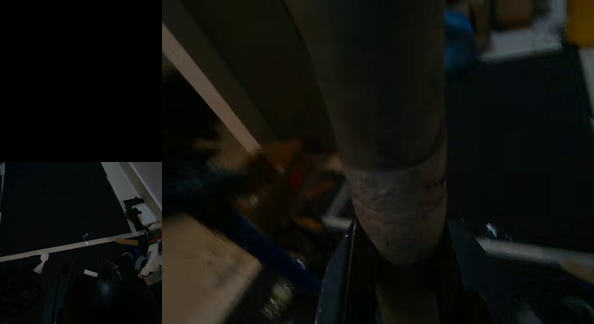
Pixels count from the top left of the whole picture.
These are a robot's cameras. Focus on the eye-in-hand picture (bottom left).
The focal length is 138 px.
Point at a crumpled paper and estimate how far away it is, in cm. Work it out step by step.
Location: (41, 263)
Edges: (36, 272), (46, 252)
Span in the image = sqrt((46 - 36)^2 + (272 - 252)^2) = 22 px
Physical span: about 13.0 cm
Distance = focal length * physical span / span in the image = 138 * 13.0 / 22 = 81.5 cm
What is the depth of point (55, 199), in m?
1.058
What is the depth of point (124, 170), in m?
1.136
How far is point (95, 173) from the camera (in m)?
1.173
